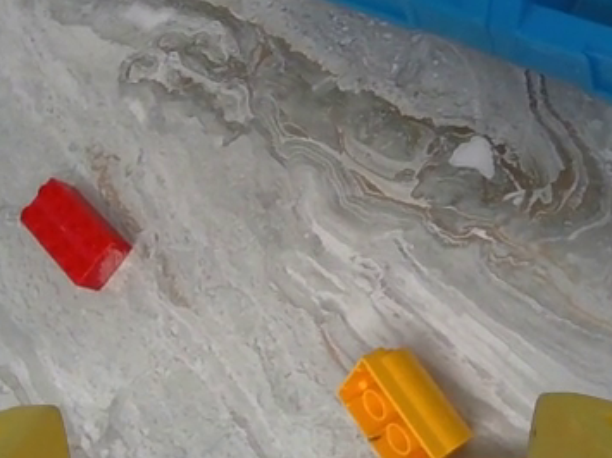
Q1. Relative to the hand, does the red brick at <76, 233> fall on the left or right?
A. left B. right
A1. A

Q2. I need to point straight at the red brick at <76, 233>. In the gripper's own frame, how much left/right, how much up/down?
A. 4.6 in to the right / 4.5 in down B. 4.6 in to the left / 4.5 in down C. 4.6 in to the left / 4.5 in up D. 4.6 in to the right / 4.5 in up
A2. B

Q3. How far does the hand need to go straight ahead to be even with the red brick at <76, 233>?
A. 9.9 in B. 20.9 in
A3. A

